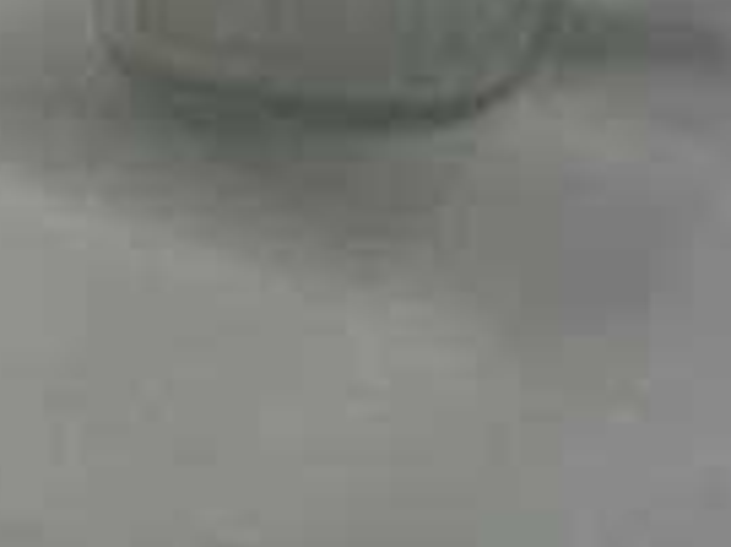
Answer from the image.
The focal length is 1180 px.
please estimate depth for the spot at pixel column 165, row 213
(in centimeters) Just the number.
17.6
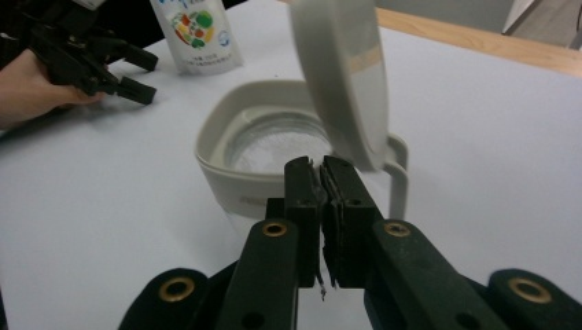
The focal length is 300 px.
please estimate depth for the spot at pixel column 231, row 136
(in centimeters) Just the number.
17.8
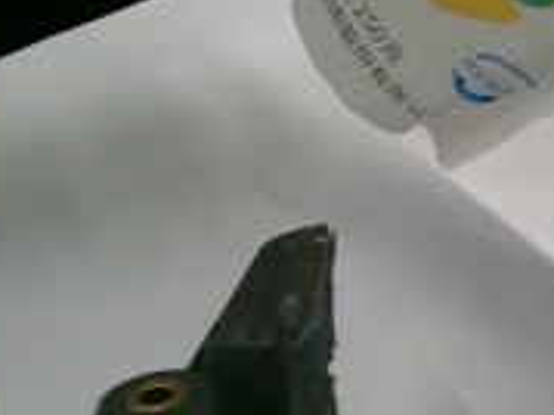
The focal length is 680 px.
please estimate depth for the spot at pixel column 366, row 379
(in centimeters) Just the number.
17.7
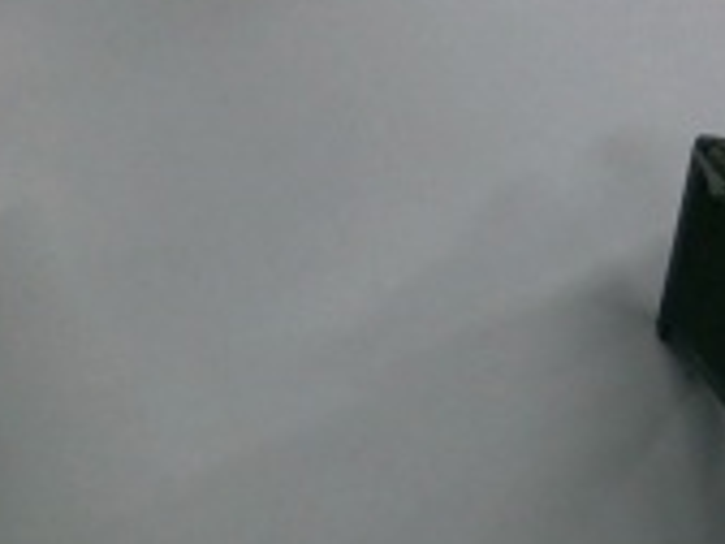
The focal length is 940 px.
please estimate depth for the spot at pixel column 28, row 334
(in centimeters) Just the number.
10.2
